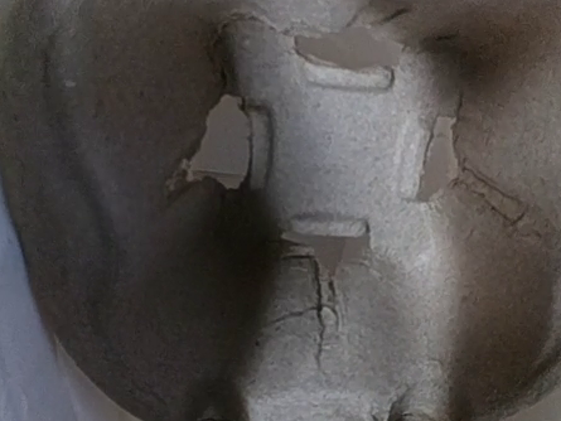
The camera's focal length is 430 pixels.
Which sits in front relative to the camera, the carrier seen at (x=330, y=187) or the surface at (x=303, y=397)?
It's the surface at (x=303, y=397).
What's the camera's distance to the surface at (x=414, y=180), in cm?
The depth is 9.8cm.
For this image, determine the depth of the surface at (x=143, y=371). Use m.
That's 0.073m.
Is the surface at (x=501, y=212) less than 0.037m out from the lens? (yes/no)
No
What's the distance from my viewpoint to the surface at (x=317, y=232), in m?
I'd estimate 0.103m.
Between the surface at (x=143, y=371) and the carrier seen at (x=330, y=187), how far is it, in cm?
I'd say 5.8cm.
